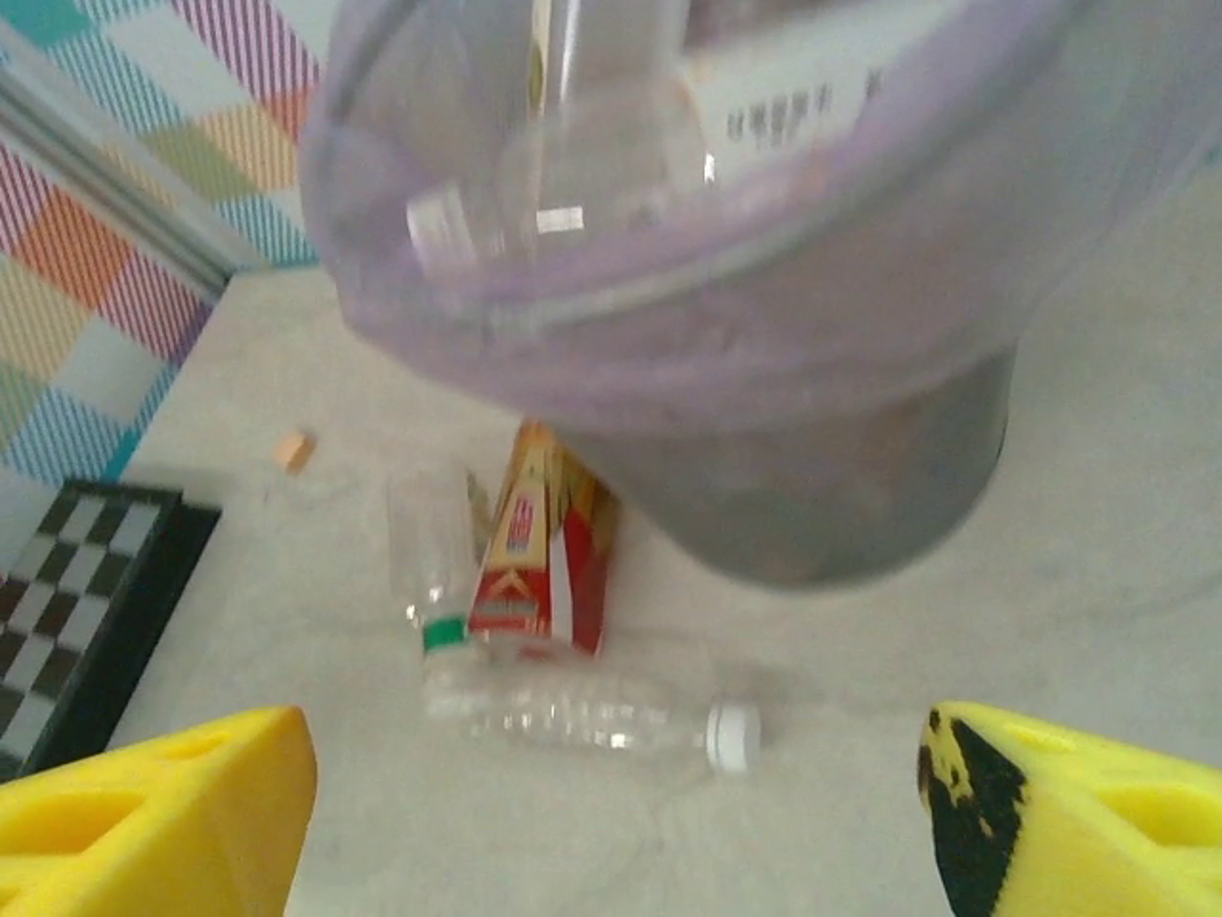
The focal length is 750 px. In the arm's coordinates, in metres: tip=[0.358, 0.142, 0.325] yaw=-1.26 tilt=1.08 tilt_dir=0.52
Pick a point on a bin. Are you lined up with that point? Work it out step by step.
Bin: at (802, 363)
Going straight down, the gripper lands at: (866, 889)
Offset right in the picture: about 0.027 m, after correcting for the viewing angle (in raw pixels, the point is left of the landing spot)
Offset up in the picture: about 0.101 m
Picture right, in the arm's axes = (cos(yaw), sin(yaw)) = (cos(-1.26), sin(-1.26)) = (0.306, -0.952)
Picture up, in the arm's axes = (-sin(yaw), cos(yaw)) = (0.952, 0.306)
Move = offset right * picture right + offset up * picture up = 0.027 * (0.306, -0.952) + 0.101 * (0.952, 0.306) = (0.104, 0.005) m
Goal = tip + move = (0.358, 0.142) + (0.104, 0.005) = (0.462, 0.147) m
Distance to move = sqrt(0.104^2 + 0.005^2) = 0.104 m
Lined up (within 0.02 m)? 0.104 >= 0.02, so no
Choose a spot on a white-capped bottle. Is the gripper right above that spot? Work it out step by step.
White-capped bottle: at (592, 717)
Going straight down, the gripper lands at: (866, 889)
Offset right in the picture: about -0.127 m
Offset up in the picture: about 0.086 m
Picture right, in the arm's axes = (cos(yaw), sin(yaw)) = (cos(-1.26), sin(-1.26)) = (0.306, -0.952)
Picture up, in the arm's axes = (-sin(yaw), cos(yaw)) = (0.952, 0.306)
Move = offset right * picture right + offset up * picture up = -0.127 * (0.306, -0.952) + 0.086 * (0.952, 0.306) = (0.043, 0.147) m
Goal = tip + move = (0.358, 0.142) + (0.043, 0.147) = (0.401, 0.289) m
Distance to move = sqrt(0.043^2 + 0.147^2) = 0.153 m
Lined up (within 0.02 m)? 0.153 >= 0.02, so no
